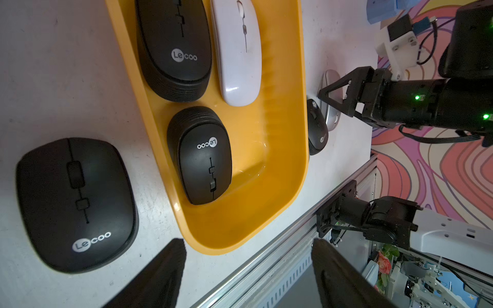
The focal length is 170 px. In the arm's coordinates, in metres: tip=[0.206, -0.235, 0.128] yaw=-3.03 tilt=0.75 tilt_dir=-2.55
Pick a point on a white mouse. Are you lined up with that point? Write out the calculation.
White mouse: at (235, 23)
Spot straight below the gripper: (184, 194)
Error right in the image ≈ 0.055 m
Error up in the image ≈ 0.156 m
Image right, in the arm's axes = (cos(yaw), sin(yaw)) = (cos(-3.03), sin(-3.03)) = (-0.994, -0.111)
Image up, in the arm's axes = (-sin(yaw), cos(yaw)) = (0.111, -0.994)
Move = error right × image right + error up × image up = 0.055 × (-0.994, -0.111) + 0.156 × (0.111, -0.994) = (-0.037, -0.161) m
Target = tip + move = (0.206, -0.235) + (-0.037, -0.161) = (0.169, -0.396) m
Distance to move = √((-0.037)² + (-0.161)²) = 0.165 m
Lined up (within 0.02 m)? 0.165 ≥ 0.02, so no
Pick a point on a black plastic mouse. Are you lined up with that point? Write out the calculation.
Black plastic mouse: at (199, 146)
Spot straight below the gripper: (184, 194)
Error right in the image ≈ 0.012 m
Error up in the image ≈ 0.044 m
Image right, in the arm's axes = (cos(yaw), sin(yaw)) = (cos(-3.03), sin(-3.03)) = (-0.994, -0.111)
Image up, in the arm's axes = (-sin(yaw), cos(yaw)) = (0.111, -0.994)
Move = error right × image right + error up × image up = 0.012 × (-0.994, -0.111) + 0.044 × (0.111, -0.994) = (-0.007, -0.045) m
Target = tip + move = (0.206, -0.235) + (-0.007, -0.045) = (0.199, -0.280) m
Distance to move = √((-0.007)² + (-0.045)²) = 0.046 m
Lined up (within 0.02 m)? 0.046 ≥ 0.02, so no
